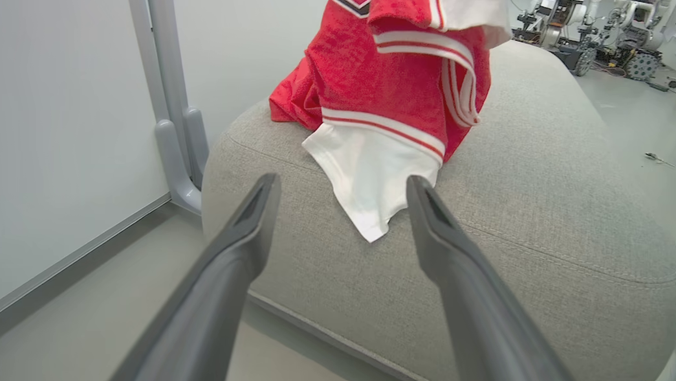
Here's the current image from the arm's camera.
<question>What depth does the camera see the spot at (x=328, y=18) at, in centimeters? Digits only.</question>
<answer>31.1</answer>
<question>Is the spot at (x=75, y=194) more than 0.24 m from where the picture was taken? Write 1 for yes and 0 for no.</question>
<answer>1</answer>
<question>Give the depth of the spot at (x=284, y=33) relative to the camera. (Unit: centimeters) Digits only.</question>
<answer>81.5</answer>
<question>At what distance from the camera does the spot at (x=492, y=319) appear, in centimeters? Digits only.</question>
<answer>6.6</answer>
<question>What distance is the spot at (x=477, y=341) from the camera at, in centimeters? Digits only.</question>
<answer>6.6</answer>
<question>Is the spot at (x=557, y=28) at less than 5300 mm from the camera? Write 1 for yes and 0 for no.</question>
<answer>1</answer>
